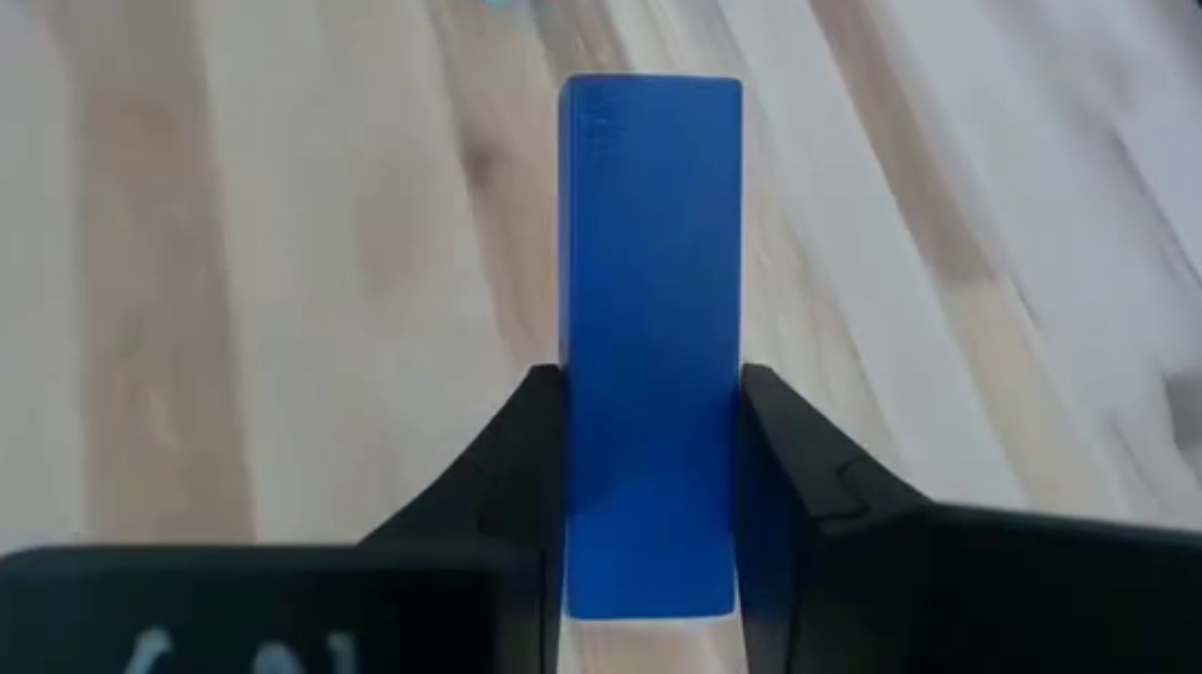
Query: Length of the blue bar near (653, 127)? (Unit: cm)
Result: 7.3 cm.
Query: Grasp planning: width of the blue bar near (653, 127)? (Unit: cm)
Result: 2.4 cm.
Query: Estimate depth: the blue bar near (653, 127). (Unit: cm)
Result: 9.7 cm.
